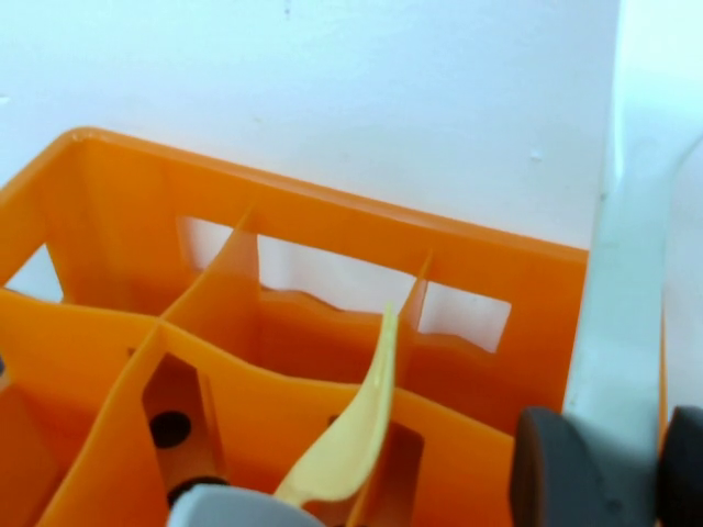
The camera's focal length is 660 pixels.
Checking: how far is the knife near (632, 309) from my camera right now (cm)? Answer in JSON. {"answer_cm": 12.3}
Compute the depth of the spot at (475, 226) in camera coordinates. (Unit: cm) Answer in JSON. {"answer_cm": 21.5}
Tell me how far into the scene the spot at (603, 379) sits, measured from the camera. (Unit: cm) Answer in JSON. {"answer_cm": 12.3}
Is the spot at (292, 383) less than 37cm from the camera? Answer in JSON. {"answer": true}
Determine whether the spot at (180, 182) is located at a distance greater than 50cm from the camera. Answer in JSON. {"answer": false}
